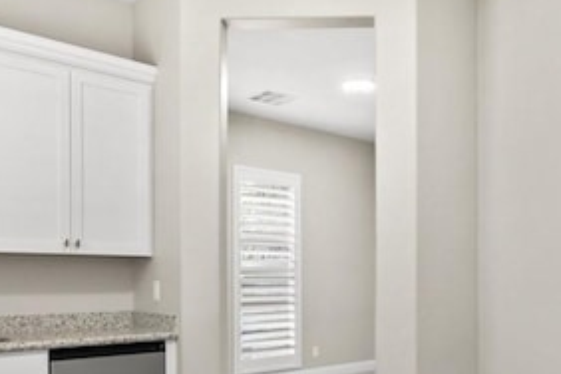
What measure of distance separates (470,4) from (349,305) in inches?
166

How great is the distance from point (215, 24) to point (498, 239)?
1.99 m

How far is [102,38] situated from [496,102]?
2.41m

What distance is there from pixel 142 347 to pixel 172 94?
1412 millimetres

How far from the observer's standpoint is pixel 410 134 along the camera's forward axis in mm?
3369

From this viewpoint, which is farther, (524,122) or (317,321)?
(317,321)

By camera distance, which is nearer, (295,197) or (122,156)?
(122,156)

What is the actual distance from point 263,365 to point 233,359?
36 centimetres

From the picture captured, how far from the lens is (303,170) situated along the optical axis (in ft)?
22.9

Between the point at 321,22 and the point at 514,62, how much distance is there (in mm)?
1127

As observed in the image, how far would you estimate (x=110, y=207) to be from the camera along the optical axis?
3639 millimetres

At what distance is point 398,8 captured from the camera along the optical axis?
3466mm

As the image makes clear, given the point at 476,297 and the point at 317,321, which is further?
the point at 317,321

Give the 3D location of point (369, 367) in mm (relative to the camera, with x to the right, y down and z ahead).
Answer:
(1075, 2178, 7212)

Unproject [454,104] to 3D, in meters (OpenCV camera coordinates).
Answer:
(1.02, -0.47, 3.60)

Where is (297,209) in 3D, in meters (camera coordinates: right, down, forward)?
(0.21, 0.27, 6.84)

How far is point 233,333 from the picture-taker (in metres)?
6.23

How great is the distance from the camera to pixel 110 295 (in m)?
3.88

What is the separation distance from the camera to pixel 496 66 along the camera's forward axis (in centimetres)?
367

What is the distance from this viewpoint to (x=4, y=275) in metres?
3.56

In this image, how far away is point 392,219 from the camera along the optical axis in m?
3.35
